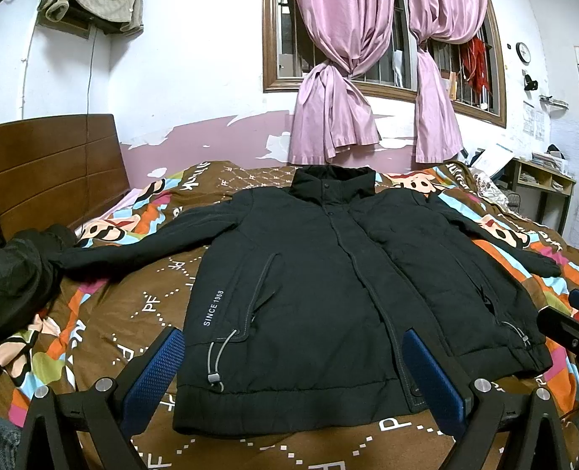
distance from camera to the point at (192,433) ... 0.16 m
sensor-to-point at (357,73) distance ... 1.21 m
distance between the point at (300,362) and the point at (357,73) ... 1.49 m
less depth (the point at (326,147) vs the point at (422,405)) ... the point at (422,405)
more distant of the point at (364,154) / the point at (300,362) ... the point at (364,154)
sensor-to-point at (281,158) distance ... 1.38 m
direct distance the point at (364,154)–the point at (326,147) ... 0.28 m
